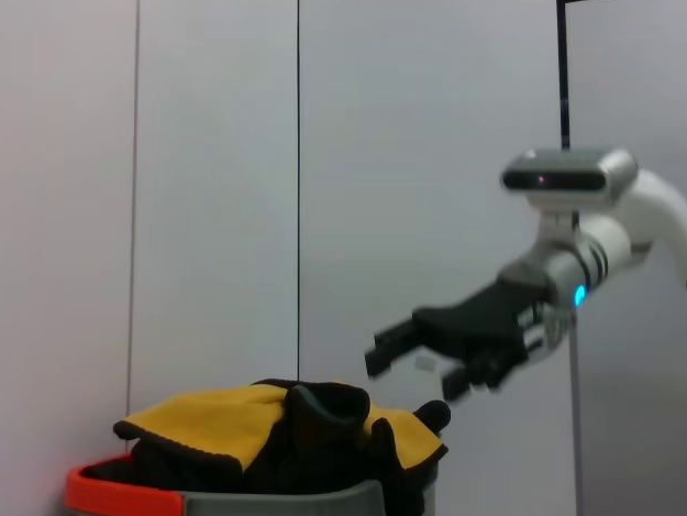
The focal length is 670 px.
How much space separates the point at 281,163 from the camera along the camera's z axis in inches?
38.79

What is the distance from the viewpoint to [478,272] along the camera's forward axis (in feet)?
3.058

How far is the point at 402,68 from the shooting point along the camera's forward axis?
3.332 feet

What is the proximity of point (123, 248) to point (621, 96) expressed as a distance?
2.619 feet

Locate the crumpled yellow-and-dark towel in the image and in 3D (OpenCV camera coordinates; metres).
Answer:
(281, 438), at (-0.053, 0.154, 0.572)

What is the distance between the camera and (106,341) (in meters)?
0.615

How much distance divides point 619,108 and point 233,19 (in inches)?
23.62

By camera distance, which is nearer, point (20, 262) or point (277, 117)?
point (20, 262)

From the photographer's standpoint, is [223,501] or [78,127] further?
[78,127]

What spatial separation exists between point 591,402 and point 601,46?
0.557 meters

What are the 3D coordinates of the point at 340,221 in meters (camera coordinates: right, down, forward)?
(-0.005, -0.054, 0.993)

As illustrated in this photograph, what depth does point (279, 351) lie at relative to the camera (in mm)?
939

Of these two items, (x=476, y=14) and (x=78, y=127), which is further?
(x=476, y=14)

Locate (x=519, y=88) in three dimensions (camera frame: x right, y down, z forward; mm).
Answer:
(250, -241, 962)

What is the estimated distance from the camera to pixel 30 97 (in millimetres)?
544

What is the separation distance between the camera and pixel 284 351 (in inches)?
37.50

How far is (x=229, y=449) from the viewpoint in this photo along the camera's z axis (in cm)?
52.8

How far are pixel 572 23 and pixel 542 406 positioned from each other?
24.47 inches
